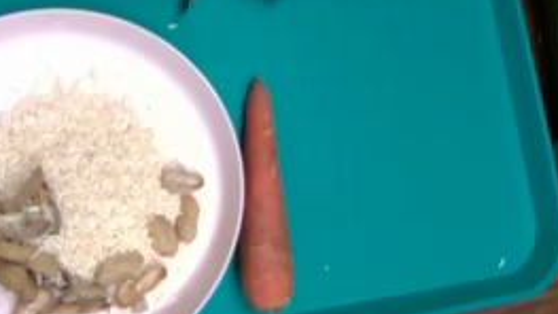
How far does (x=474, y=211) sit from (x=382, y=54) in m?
0.120

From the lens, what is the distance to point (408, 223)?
1.445 feet

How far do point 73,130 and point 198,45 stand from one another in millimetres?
90

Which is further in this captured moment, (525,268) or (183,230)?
(525,268)

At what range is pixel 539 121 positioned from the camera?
0.471 m

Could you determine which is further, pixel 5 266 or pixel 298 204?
pixel 298 204

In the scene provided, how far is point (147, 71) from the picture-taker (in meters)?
0.384

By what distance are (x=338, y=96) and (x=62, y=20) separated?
0.173m

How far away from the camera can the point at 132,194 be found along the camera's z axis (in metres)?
0.373

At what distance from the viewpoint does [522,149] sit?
1.569 feet

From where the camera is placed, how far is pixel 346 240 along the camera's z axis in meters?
0.424

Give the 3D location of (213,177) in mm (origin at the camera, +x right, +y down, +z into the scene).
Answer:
(-37, 10, 393)

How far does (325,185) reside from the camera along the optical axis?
0.425 meters

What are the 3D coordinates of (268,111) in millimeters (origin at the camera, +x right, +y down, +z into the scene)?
(-6, -27, 405)

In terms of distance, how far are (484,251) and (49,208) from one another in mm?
272

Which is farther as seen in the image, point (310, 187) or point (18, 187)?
point (310, 187)

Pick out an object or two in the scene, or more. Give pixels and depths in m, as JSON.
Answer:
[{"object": "plate", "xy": [43, 196], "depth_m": 0.350}]

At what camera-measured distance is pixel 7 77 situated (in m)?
0.361
